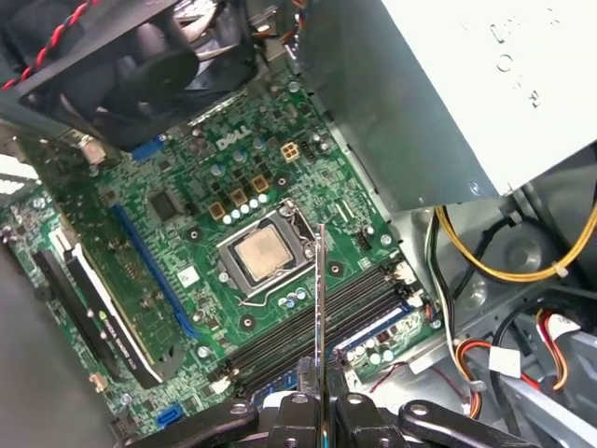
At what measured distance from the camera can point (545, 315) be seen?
23.1 cm

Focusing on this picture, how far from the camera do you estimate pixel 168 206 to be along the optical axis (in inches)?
10.59

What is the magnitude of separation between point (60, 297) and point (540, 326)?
31.8 centimetres

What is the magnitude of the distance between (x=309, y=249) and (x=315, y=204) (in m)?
0.033

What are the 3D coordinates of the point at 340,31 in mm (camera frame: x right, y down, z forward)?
(21, -97, 180)

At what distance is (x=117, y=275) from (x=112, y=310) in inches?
0.86

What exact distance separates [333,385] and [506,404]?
0.147 metres

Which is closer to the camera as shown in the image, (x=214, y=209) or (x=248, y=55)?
(x=248, y=55)

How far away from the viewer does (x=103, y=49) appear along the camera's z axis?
129 millimetres

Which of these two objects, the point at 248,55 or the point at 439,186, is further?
the point at 248,55

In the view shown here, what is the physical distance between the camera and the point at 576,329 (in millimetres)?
214

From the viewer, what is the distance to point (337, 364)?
141 millimetres

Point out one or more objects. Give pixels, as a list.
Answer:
- stick (319, 308)

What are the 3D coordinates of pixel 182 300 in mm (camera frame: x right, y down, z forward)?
(-84, 52, 271)

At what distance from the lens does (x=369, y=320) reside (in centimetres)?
26.3

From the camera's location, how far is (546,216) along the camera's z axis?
0.279 m

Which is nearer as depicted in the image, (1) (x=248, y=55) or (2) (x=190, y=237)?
(1) (x=248, y=55)

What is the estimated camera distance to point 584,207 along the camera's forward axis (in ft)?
0.768
